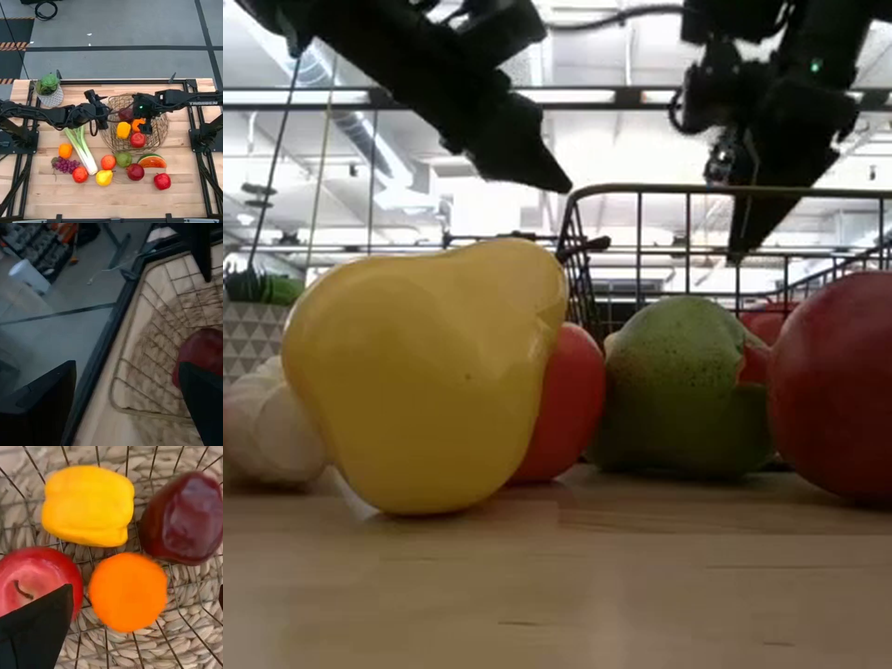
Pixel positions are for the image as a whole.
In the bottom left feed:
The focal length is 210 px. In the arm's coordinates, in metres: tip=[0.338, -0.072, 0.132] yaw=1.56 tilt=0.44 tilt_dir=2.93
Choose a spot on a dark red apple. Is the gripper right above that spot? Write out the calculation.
Dark red apple: at (186, 517)
Spot straight below the gripper: (135, 583)
Offset right in the image ~ 0.041 m
Offset up in the image ~ 0.055 m
Image right, in the arm's axes = (cos(yaw), sin(yaw)) = (cos(1.56), sin(1.56)) = (0.011, 1.000)
Image up, in the arm's axes = (-sin(yaw), cos(yaw)) = (-1.000, 0.011)
Move = offset right * image right + offset up * image up = 0.041 * (0.011, 1.000) + 0.055 * (-1.000, 0.011) = (-0.055, 0.042) m
Goal = tip + move = (0.338, -0.072) + (-0.055, 0.042) = (0.283, -0.030) m
Length of the move = sqrt((-0.055)**2 + 0.042**2) = 0.069 m
Lined up (within 0.02 m)? 0.069 >= 0.02, so no
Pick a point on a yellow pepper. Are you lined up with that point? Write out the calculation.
Yellow pepper: at (88, 505)
Spot straight below the gripper: (135, 583)
Offset right in the image ~ -0.040 m
Offset up in the image ~ 0.062 m
Image right, in the arm's axes = (cos(yaw), sin(yaw)) = (cos(1.56), sin(1.56)) = (0.011, 1.000)
Image up, in the arm's axes = (-sin(yaw), cos(yaw)) = (-1.000, 0.011)
Move = offset right * image right + offset up * image up = -0.040 * (0.011, 1.000) + 0.062 * (-1.000, 0.011) = (-0.062, -0.039) m
Goal = tip + move = (0.338, -0.072) + (-0.062, -0.039) = (0.276, -0.111) m
Length of the move = sqrt((-0.062)**2 + (-0.039)**2) = 0.073 m
Lined up (within 0.02 m)? 0.073 >= 0.02, so no
